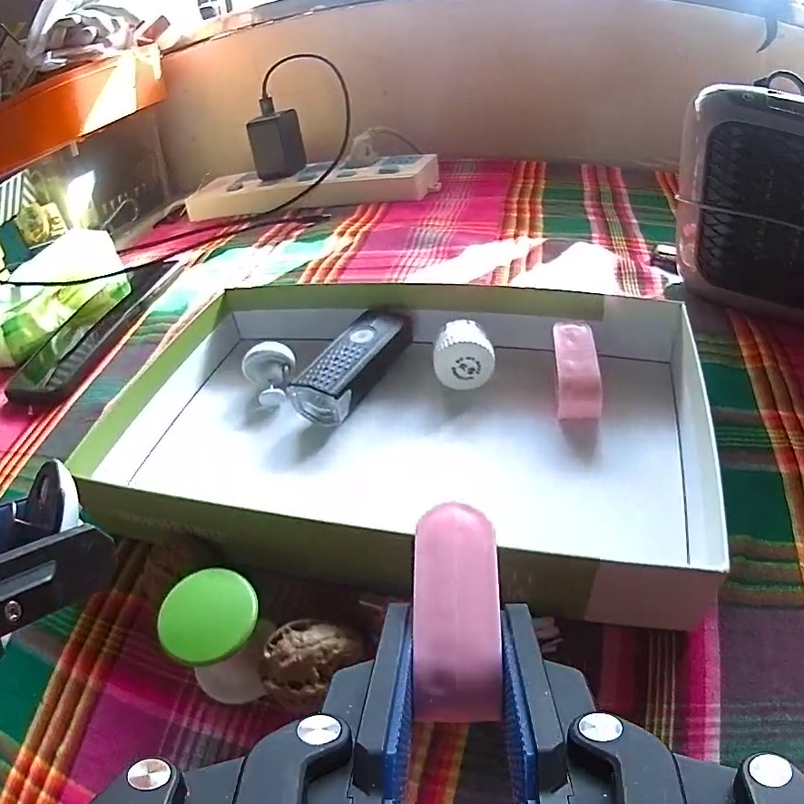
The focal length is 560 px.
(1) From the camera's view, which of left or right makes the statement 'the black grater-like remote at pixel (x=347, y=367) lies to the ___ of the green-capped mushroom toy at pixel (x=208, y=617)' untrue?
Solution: left
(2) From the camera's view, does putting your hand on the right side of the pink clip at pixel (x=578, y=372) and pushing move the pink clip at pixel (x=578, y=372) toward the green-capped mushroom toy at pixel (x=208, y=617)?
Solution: yes
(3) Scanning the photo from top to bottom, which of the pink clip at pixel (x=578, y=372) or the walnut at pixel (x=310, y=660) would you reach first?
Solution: the pink clip
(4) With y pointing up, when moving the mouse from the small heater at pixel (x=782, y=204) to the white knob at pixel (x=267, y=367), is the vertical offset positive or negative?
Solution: negative
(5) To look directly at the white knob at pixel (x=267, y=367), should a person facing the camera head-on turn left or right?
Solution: right
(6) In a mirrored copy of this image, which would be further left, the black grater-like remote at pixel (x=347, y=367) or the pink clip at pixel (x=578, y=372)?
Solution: the pink clip
